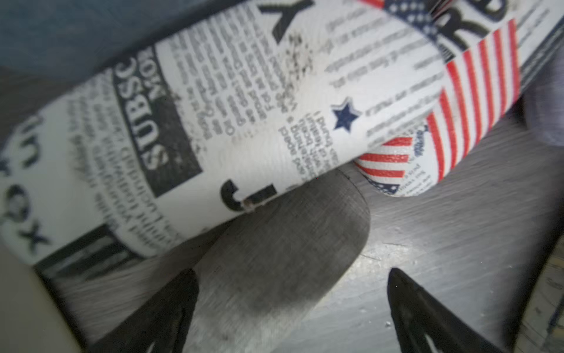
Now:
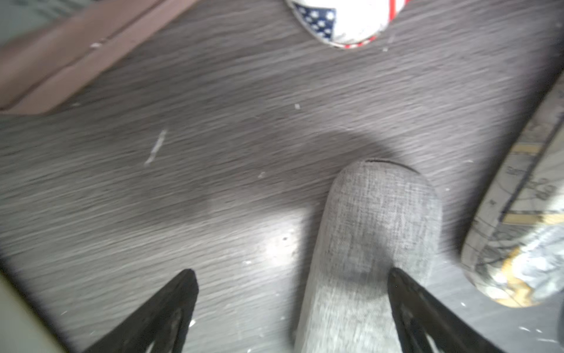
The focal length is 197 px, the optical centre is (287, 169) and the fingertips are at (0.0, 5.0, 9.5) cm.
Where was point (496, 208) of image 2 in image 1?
[544, 318]
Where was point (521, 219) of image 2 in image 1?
out of view
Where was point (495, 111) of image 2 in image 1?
[528, 224]
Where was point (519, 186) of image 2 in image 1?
[561, 301]
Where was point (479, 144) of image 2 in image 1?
[516, 252]
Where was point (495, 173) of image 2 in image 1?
[535, 279]
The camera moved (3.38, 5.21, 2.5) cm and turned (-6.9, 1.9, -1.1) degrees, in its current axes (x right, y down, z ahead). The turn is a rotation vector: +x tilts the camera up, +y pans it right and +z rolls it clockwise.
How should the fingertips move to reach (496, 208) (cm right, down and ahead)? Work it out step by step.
Same point in image 1: (544, 318)
Lens distortion: small, but non-square pixels can throw off triangulation
Depth ≈ 10.8 cm
Right of the camera = (x - centre x) * depth / focal length = (496 - 287) * 10.8 / 197 = 11.5 cm
Down from the camera = (y - centre y) * depth / focal length = (208 - 169) * 10.8 / 197 = 2.1 cm
From the fingertips = (right, down, depth) - fingertips = (11.5, 2.1, 10.8) - (0.0, 5.0, 9.5) = (11.5, -2.9, 1.3) cm
If I closed now, would that point be between the fingertips? no
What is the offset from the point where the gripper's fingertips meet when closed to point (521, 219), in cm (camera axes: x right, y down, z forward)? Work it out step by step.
Same point in image 1: out of view, so can't triangulate
Depth ≈ 9.7 cm
Right of the camera ≈ 11.5 cm
Down from the camera ≈ 2.3 cm
From the fingertips = (right, down, depth) - fingertips = (11.5, 2.3, 9.7) - (0.0, 5.0, 9.5) = (11.5, -2.7, 0.2) cm
If I closed now, would that point be between the fingertips? no
